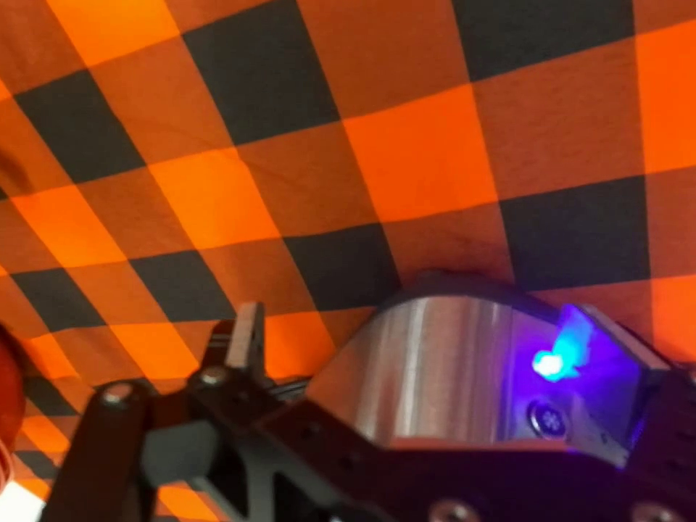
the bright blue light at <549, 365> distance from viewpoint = 5.7 in.
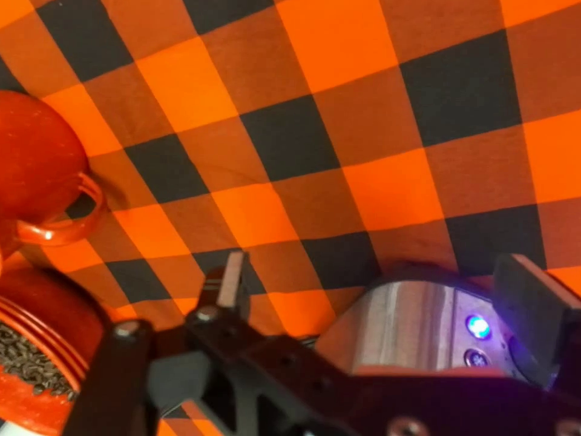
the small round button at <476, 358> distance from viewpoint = 6.8 in.
